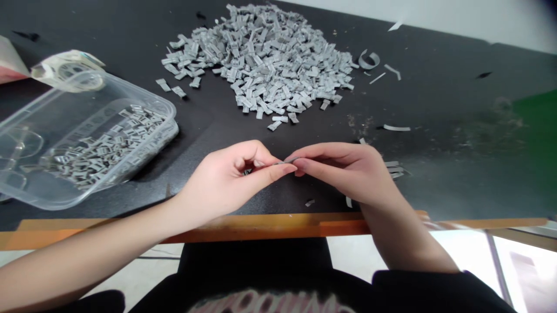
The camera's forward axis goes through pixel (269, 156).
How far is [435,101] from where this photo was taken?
0.954 feet

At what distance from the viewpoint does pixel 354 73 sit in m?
0.276

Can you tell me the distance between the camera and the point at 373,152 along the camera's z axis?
0.127 m

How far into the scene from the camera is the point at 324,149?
13.1 centimetres

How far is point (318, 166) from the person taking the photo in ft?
0.408

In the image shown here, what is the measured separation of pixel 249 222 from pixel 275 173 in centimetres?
13.7

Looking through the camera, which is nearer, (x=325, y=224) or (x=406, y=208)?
(x=406, y=208)

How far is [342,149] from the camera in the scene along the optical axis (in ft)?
0.414

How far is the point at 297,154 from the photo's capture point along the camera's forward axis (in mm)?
136

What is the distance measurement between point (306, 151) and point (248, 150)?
5.7 cm

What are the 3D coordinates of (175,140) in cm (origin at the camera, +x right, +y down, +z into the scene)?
(-14.4, -3.2, 21.0)

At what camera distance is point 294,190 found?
0.705 ft

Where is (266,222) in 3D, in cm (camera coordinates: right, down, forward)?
(-0.5, 13.0, 20.2)

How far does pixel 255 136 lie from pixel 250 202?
5.40 inches

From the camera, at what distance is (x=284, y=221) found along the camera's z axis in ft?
0.676

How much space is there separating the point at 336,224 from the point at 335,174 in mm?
162

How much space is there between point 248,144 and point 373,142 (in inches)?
9.82

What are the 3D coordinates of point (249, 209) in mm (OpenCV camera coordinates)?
(-30, 107, 205)

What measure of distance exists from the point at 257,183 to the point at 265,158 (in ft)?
0.101
